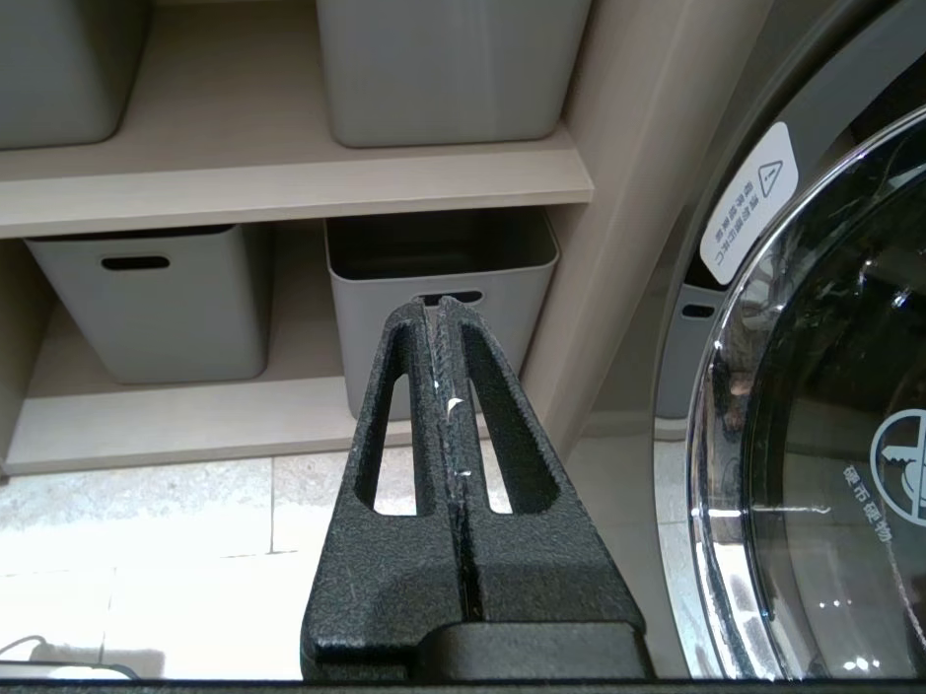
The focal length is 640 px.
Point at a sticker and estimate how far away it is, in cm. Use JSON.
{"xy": [760, 189], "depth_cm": 34.0}
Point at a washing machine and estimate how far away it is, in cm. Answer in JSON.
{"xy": [831, 401], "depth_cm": 37.4}
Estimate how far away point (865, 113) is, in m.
0.285
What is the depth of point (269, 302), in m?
0.968
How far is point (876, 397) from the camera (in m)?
0.348
